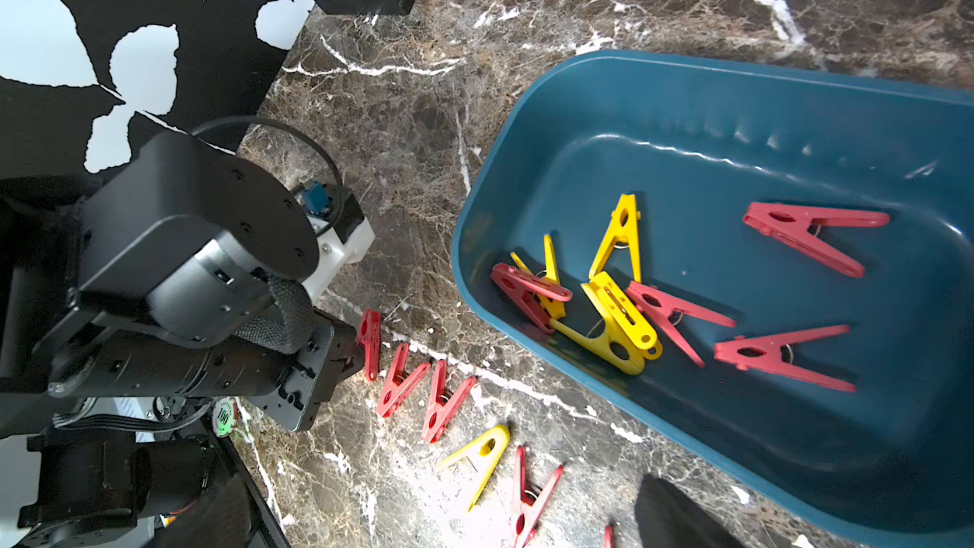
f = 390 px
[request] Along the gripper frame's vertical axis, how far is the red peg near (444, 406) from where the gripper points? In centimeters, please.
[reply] Down 12.3 cm.
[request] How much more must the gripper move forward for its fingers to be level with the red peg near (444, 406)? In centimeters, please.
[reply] 15.4 cm.
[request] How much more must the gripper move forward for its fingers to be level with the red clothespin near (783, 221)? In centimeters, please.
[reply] 14.6 cm.
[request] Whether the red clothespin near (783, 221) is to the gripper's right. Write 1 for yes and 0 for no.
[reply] 1
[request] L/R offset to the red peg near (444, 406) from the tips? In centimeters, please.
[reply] Right 0.4 cm.
